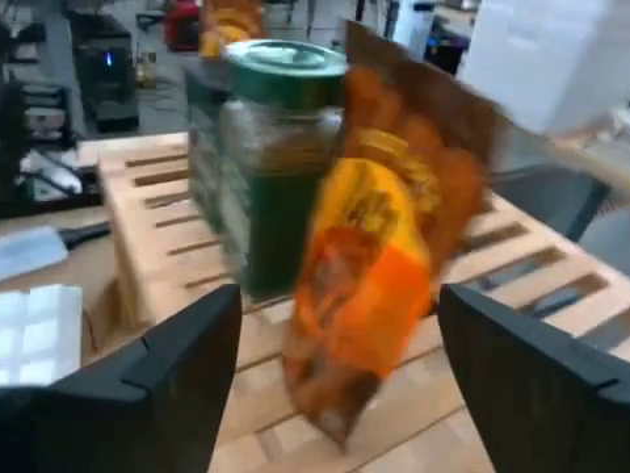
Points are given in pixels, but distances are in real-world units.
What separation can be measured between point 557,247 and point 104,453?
0.262 meters

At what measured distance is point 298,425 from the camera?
0.153 m

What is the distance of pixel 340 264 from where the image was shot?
134 mm

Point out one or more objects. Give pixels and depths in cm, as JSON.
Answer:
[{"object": "jar", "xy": [271, 171], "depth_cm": 14.8}]

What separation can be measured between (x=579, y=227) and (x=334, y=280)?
1.371 metres

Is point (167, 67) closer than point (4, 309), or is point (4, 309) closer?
point (4, 309)

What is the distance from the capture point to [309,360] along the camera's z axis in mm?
150

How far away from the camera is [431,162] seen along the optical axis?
0.105 metres

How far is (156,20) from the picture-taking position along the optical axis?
11.037 ft

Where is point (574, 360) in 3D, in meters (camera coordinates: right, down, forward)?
(0.041, 0.020, 0.069)

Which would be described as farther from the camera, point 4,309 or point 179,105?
point 179,105

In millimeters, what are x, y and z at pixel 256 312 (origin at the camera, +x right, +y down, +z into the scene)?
(-26, 34, 192)

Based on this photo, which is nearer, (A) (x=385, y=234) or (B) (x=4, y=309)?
(A) (x=385, y=234)

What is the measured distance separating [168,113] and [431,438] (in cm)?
274.3

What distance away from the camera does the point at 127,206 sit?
24.4 cm

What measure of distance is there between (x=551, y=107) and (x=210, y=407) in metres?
0.997

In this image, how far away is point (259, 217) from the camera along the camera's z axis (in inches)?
6.20

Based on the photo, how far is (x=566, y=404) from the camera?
0.211 feet
